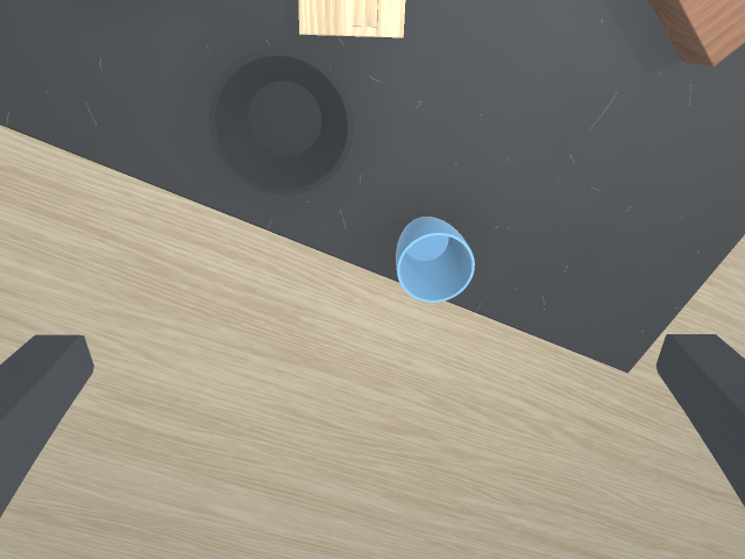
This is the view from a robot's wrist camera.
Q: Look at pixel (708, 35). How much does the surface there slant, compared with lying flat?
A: 0°.
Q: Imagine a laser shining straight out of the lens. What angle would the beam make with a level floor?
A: 62°.
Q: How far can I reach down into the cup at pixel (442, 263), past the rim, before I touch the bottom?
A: 0.048 m.
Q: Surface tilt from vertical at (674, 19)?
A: 0°.
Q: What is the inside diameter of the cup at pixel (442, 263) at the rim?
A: 0.049 m.
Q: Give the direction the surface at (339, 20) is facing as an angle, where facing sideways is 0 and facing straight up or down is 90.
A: 90°.
